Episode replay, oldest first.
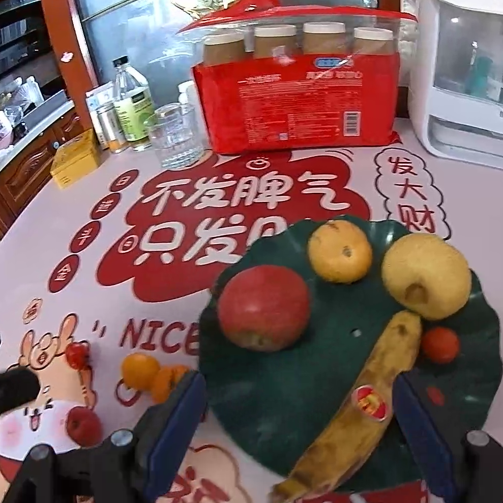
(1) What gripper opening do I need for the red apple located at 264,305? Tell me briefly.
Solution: 6.6 cm or so.
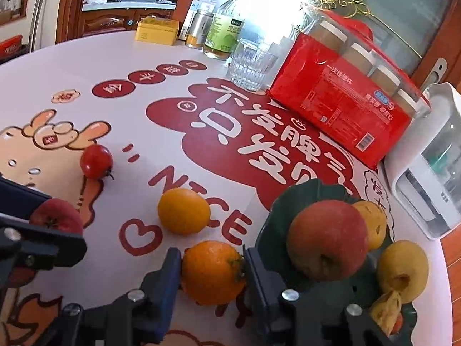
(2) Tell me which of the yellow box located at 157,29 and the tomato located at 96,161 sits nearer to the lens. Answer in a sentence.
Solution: The tomato is in front.
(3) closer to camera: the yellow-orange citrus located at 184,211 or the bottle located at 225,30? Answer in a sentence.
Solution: It's the yellow-orange citrus.
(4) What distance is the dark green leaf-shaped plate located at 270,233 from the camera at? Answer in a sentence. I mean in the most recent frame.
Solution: That's 15.4 cm.
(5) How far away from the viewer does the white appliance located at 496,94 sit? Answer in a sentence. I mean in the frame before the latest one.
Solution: That's 29.8 cm.
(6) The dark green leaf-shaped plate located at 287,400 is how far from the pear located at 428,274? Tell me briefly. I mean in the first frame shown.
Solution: Somewhere around 13.4 cm.
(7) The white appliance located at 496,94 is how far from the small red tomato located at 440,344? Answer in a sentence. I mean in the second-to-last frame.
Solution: My estimate is 36.4 cm.
